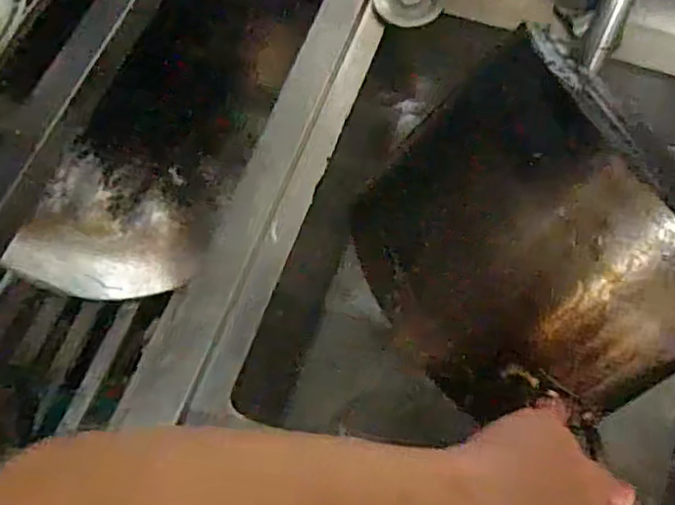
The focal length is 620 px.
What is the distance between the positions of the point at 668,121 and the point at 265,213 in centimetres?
49.5

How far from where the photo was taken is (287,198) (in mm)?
649

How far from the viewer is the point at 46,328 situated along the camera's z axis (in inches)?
31.09

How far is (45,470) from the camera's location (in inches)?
13.75

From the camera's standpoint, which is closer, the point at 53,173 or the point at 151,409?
the point at 151,409

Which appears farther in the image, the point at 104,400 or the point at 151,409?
the point at 104,400

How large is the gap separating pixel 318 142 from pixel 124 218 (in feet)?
0.764

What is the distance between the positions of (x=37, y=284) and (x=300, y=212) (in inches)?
12.71

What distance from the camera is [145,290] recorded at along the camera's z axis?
78.6 cm

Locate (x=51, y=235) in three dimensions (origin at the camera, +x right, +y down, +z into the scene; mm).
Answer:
(-306, -23, 752)

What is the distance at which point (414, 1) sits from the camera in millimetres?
715

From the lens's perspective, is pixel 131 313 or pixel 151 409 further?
pixel 131 313

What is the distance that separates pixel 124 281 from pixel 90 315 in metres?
0.088

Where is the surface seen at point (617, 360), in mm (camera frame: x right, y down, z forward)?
(206, 79, 435)

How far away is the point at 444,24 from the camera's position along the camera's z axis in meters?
0.728

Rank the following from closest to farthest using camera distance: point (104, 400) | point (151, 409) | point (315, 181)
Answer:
point (151, 409), point (315, 181), point (104, 400)

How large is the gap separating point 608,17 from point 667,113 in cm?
38.3

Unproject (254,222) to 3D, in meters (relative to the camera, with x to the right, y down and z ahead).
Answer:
(-0.077, -0.032, 0.640)

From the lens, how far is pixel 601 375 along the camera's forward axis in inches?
17.34

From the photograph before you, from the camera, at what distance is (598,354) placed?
0.431 meters

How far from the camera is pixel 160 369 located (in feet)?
2.007

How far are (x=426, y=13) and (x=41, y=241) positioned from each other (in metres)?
0.502

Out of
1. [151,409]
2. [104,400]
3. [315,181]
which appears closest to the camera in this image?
[151,409]
